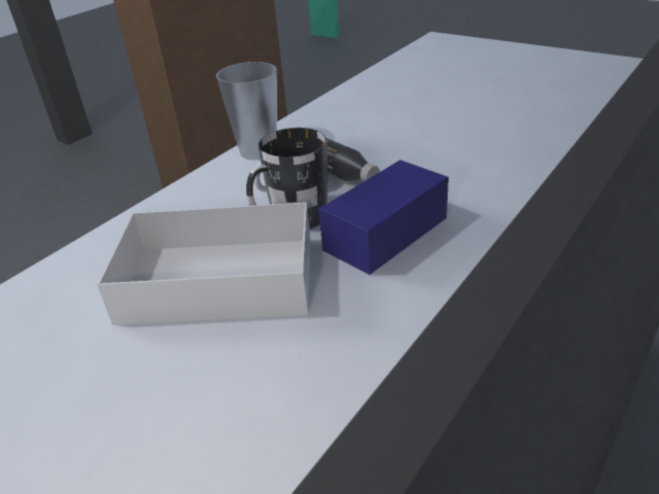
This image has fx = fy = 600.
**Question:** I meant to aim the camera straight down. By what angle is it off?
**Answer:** 54 deg

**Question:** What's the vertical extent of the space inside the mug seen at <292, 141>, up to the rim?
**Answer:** 11.5 cm

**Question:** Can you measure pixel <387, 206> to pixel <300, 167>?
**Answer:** 12.7 cm

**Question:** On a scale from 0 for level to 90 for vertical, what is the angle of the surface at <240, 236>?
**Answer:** 90 deg

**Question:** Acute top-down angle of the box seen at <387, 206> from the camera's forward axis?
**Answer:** 47 deg

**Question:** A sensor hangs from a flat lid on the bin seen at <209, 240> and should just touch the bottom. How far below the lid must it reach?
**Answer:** 6.0 cm

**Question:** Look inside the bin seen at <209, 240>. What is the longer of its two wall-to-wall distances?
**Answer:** 23.1 cm

